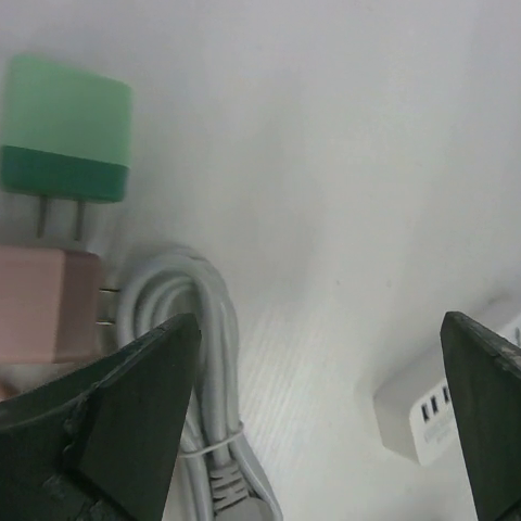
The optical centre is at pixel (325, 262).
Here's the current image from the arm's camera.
With axes x right, y up, z backward, give the vector in inches that goes from the camera to the green plug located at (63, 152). (-3.7, 1.5, -6.5)
Tell me the x, y, z offset in inches from the gripper's fingertips to the white power strip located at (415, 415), along camera axes x right, y up, z backward. (2.2, -3.0, -5.5)
